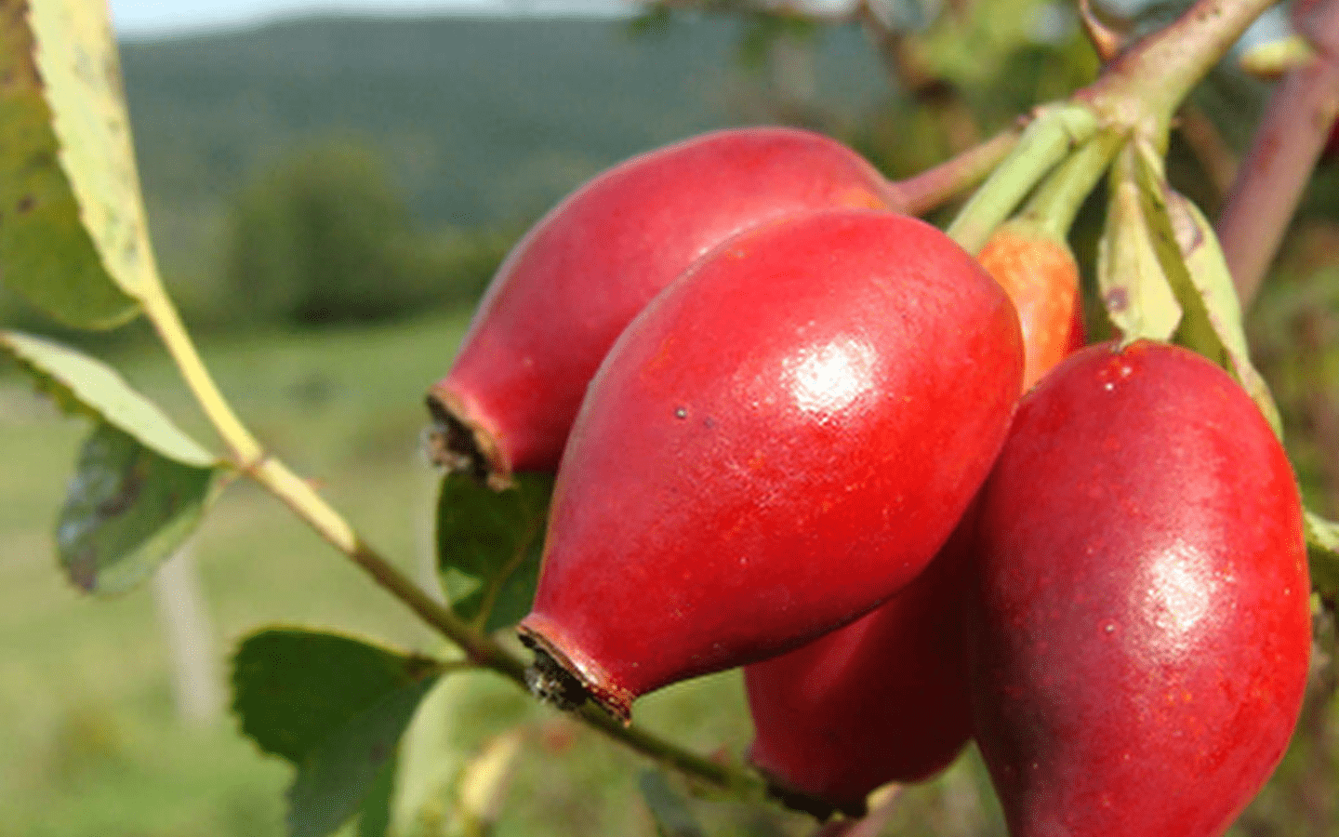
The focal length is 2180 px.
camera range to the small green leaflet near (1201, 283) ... 91 mm
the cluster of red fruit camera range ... 78 mm
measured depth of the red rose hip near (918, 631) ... 87 mm
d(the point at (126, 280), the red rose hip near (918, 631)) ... 45 mm
